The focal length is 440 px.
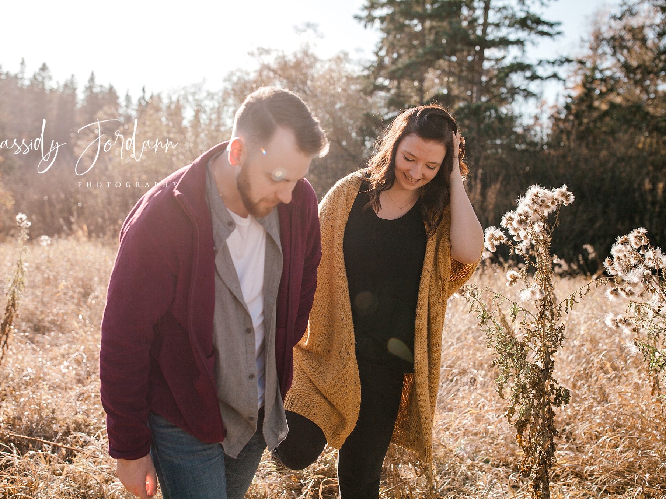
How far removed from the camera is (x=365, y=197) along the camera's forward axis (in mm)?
2161

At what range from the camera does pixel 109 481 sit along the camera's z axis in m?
2.45

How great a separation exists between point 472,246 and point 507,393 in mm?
1708

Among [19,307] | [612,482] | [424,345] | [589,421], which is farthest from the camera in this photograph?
[19,307]

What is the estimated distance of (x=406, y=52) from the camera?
1440cm

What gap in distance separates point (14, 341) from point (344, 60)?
15.0 metres

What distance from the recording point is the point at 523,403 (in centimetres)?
176

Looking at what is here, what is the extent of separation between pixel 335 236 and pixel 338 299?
29 centimetres

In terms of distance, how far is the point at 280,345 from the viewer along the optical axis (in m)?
1.63

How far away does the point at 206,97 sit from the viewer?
16.6 meters

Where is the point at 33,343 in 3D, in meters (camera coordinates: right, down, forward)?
(-3.01, 0.94, 4.41)

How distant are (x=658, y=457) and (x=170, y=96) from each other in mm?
17181

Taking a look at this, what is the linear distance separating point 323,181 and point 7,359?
36.5ft

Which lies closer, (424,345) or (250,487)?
(424,345)

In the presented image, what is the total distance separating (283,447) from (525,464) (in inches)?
39.7

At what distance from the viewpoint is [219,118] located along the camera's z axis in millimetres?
15364

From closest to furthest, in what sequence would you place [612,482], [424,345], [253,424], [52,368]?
[253,424] → [424,345] → [612,482] → [52,368]

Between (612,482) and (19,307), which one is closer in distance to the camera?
(612,482)

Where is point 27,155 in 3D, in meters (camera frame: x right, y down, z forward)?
(-19.84, -6.11, 28.49)

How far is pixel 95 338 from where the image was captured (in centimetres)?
422

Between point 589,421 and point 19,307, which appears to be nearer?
point 589,421

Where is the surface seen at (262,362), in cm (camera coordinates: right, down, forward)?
(-25, 41, 159)

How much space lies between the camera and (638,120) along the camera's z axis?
12.0 meters
